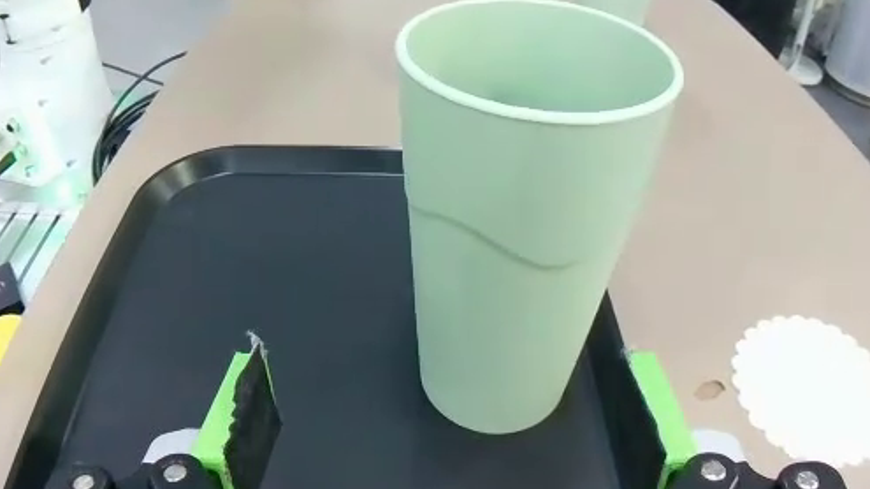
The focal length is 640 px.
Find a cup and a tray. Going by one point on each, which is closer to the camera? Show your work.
Cup: pixel (510, 226), depth ~ 17.4 cm
Tray: pixel (280, 243), depth ~ 34.1 cm
Compare the depths: 17.4 < 34.1
Answer: cup
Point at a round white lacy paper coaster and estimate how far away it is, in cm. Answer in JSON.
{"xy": [811, 387], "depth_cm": 26.8}
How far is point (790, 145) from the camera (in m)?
0.455
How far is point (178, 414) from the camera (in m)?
0.248
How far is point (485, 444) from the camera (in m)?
0.248
